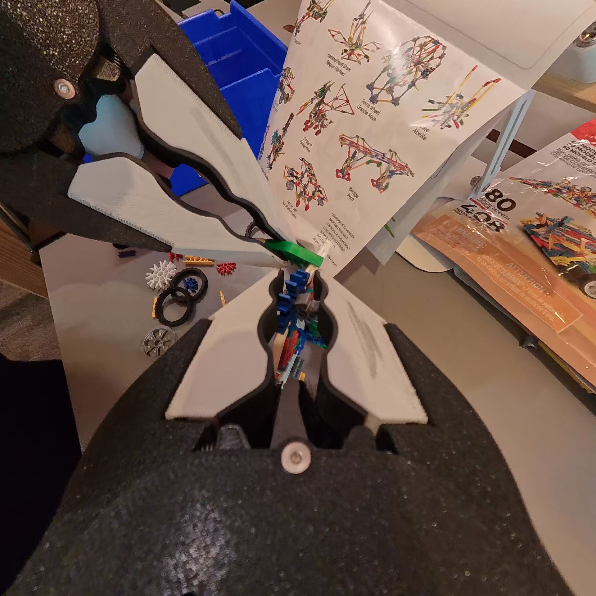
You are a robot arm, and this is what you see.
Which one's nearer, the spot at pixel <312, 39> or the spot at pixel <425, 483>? The spot at pixel <425, 483>
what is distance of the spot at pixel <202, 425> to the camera About 0.061 m
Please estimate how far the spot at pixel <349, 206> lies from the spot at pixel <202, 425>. About 0.155 m
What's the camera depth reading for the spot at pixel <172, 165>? About 0.133 m
